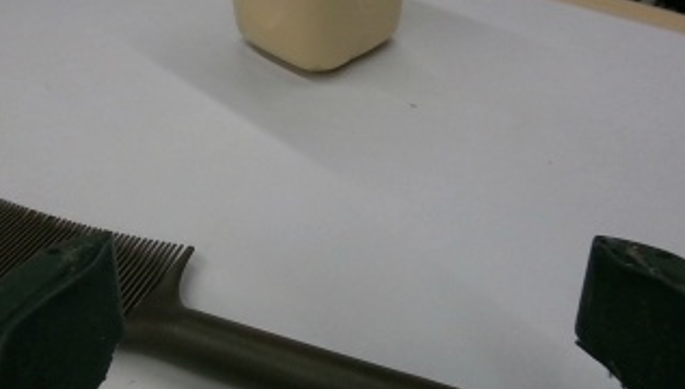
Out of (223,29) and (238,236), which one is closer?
(238,236)

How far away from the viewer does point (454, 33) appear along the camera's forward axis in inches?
12.36

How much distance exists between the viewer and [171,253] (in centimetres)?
17.4

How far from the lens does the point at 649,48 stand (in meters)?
0.30

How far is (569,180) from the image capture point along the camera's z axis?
0.715ft

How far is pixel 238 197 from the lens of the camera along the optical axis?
204mm

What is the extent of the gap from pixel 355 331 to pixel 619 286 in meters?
0.09

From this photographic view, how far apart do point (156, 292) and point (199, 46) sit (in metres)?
0.19

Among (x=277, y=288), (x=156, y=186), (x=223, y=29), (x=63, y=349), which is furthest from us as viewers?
(x=223, y=29)

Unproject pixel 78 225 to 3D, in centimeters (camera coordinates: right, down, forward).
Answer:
(-10.9, 1.3, 18.6)

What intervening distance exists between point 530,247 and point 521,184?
0.04 metres

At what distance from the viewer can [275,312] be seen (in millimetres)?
164

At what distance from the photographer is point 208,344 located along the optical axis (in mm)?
139

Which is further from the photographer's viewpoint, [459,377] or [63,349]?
[459,377]

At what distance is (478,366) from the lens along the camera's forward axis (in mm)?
154

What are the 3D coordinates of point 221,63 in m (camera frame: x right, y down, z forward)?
(-0.073, -0.078, 0.282)

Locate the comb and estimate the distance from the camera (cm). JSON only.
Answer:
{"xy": [178, 318], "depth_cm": 14.5}

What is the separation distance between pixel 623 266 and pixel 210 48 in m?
0.27
